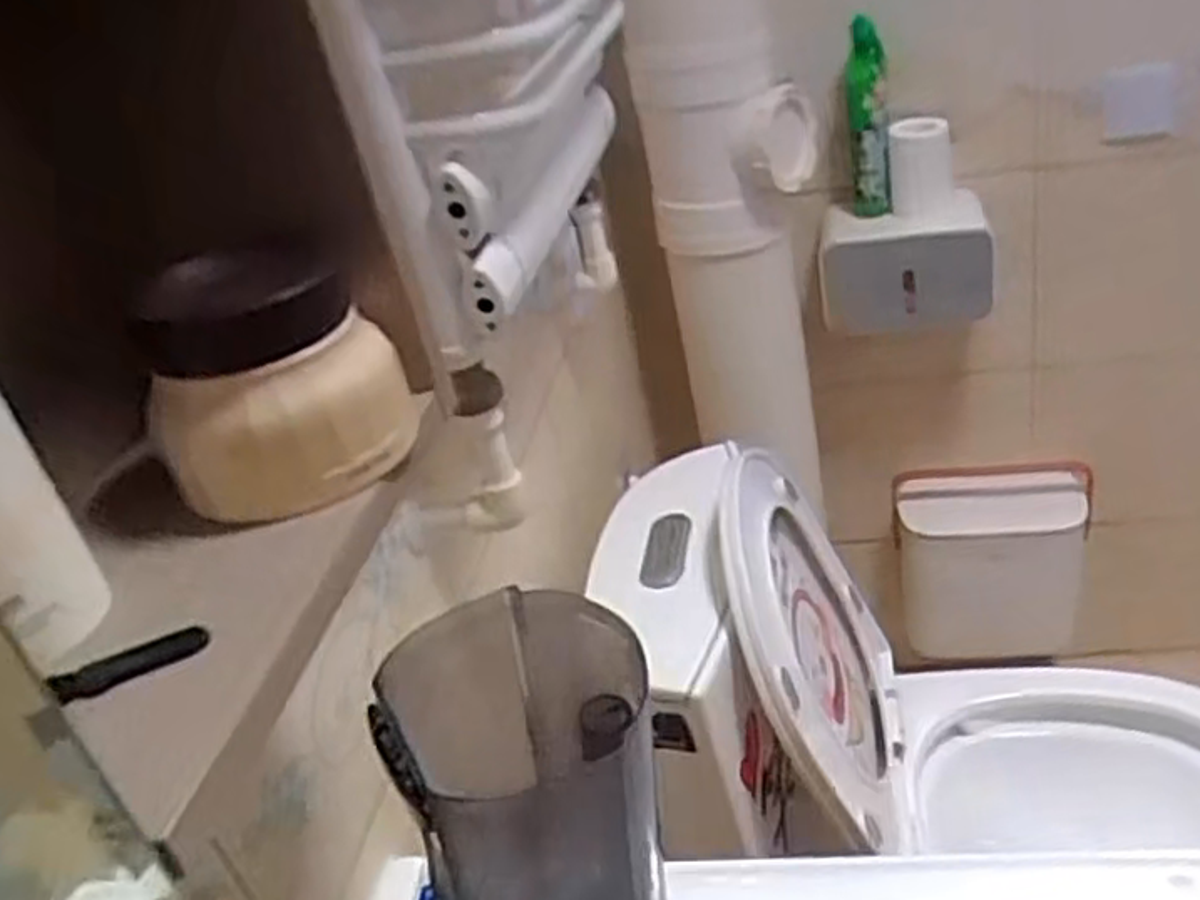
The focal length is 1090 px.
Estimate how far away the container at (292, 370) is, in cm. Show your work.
Edges: (146, 403), (417, 403)
Actual span ≈ 9.7 cm
Apparent span = 417 - 146 = 271 px
Distance = focal length × actual span / apparent span = 1090 × 9.7 / 271 = 39.0 cm
